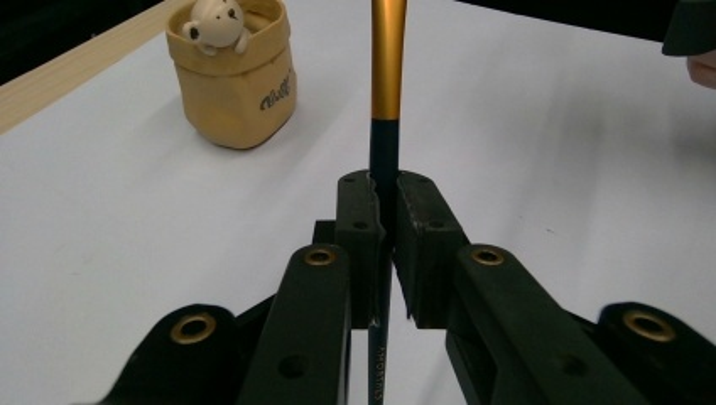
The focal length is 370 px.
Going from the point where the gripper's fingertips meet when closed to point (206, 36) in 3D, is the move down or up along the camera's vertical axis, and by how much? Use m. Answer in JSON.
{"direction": "up", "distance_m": 0.088}

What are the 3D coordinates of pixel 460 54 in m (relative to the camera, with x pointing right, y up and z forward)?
(0.098, 0.142, 0.351)

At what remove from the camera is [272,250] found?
0.215 meters

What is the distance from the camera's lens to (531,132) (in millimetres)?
285

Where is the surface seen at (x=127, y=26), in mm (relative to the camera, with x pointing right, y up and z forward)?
(-258, 198, 406)

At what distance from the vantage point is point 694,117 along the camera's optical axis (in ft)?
0.995

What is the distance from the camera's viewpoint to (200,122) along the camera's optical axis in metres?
0.249

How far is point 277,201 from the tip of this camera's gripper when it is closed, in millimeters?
139

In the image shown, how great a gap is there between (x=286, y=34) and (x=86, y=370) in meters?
0.216

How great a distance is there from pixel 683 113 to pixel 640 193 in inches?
4.63

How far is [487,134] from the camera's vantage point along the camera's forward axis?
28.2 centimetres

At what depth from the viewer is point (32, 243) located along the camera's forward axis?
21.3 centimetres

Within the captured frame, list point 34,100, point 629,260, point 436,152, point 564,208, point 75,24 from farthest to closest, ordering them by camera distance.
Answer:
point 75,24 → point 34,100 → point 436,152 → point 564,208 → point 629,260

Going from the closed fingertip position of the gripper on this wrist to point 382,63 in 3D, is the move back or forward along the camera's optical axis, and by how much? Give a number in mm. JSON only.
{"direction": "back", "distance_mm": 30}

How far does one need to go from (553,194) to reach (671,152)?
11.4cm

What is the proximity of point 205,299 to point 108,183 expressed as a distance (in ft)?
0.382

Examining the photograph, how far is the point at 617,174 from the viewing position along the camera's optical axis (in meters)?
0.260

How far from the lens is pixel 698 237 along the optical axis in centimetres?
22.9

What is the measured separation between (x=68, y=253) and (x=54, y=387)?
7.5cm

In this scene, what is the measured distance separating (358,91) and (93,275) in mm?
227

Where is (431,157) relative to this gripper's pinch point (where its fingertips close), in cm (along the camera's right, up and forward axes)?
(4.3, 3.4, 15.4)

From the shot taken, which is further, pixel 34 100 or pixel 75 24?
pixel 75 24

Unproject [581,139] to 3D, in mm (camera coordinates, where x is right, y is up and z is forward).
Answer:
(173, 49, 282)

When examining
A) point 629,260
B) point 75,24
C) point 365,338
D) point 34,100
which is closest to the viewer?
point 365,338

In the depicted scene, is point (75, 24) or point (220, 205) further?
point (75, 24)

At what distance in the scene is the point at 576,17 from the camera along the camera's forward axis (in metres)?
0.423

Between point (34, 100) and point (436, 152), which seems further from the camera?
point (34, 100)
